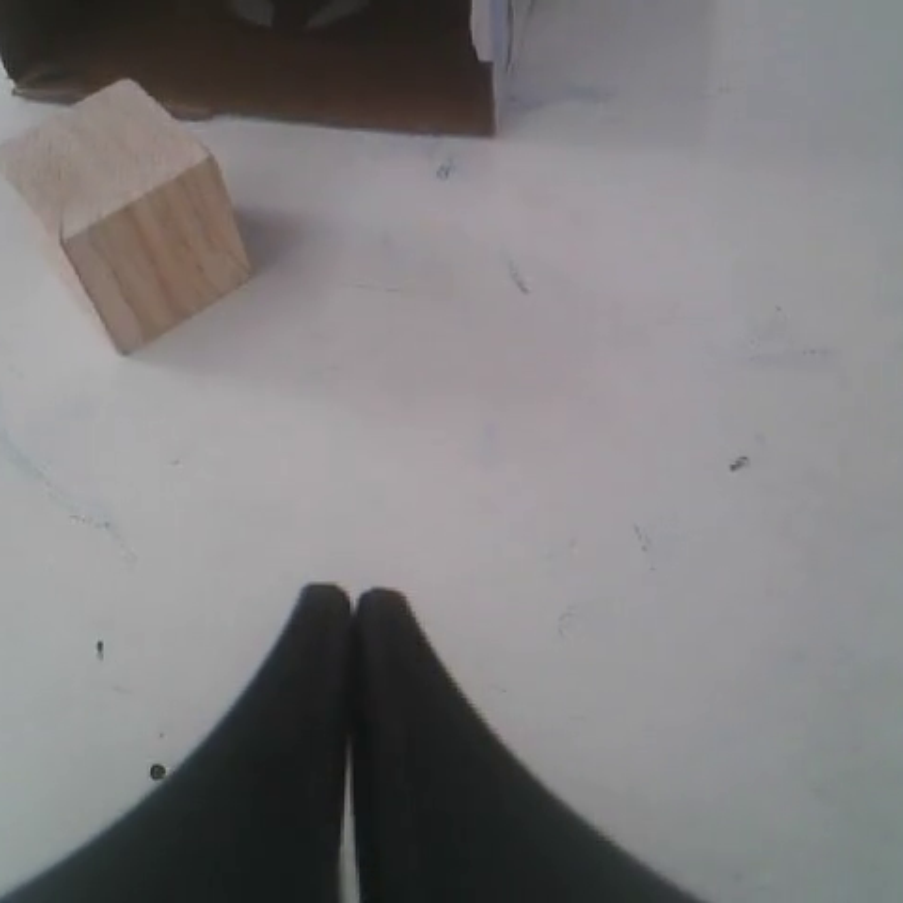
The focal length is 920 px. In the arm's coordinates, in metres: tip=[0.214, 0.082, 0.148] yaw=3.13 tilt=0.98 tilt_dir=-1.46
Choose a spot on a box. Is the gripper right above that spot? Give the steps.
Box: pixel (407, 64)
Going straight down, the gripper lands at: (438, 863)
Error right in the image ≈ 0.001 m
Error up in the image ≈ 0.326 m
Image right, in the arm's axes = (cos(yaw), sin(yaw)) = (cos(3.13), sin(3.13)) = (-1.000, 0.012)
Image up, in the arm's axes = (-sin(yaw), cos(yaw)) = (-0.012, -1.000)
Move = error right * image right + error up * image up = 0.001 * (-1.000, 0.012) + 0.326 * (-0.012, -1.000) = (-0.005, -0.326) m
Goal = tip + move = (0.214, 0.082) + (-0.005, -0.326) = (0.209, -0.244) m
Length of the move = sqrt((-0.005)^2 + (-0.326)^2) = 0.326 m
Lined up (within 0.02 m)? 0.326 >= 0.02, so no
